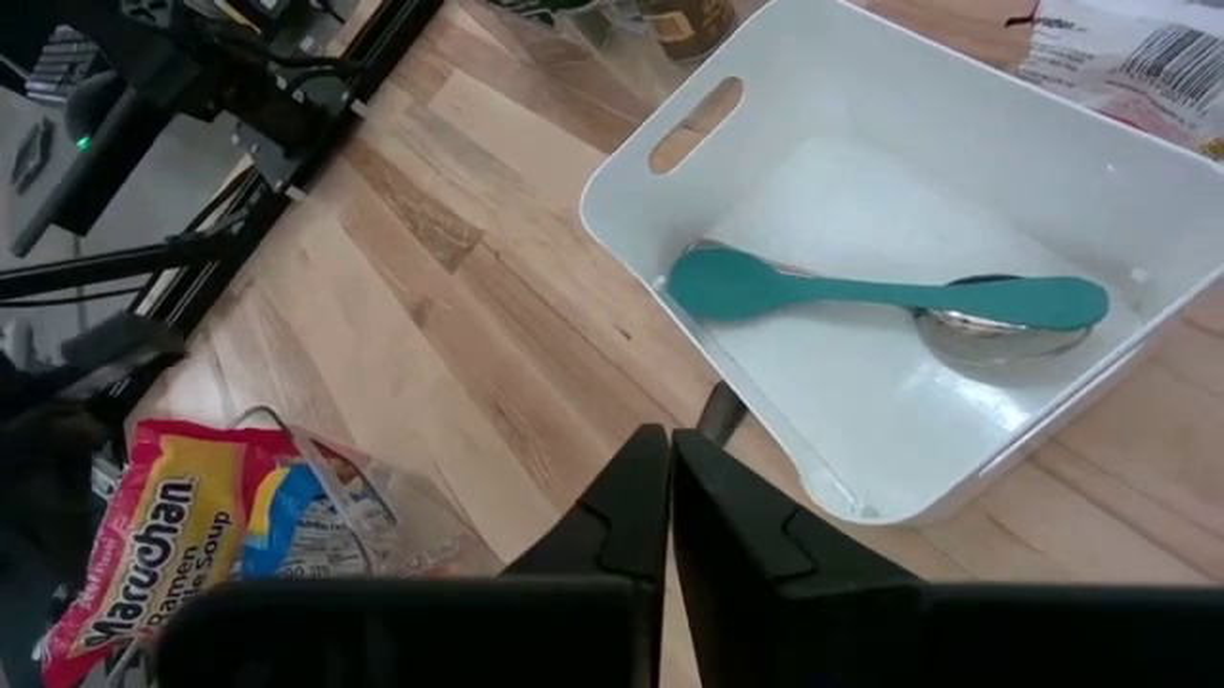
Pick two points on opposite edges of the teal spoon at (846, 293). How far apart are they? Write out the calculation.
Physical size ≈ 17.7 cm
Endpoints: (670, 277), (1102, 318)
Apparent size = √((1102 - 670)² + (318 - 277)²) = 434 px
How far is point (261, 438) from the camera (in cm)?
28.1
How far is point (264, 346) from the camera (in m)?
0.55
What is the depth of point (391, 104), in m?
0.59
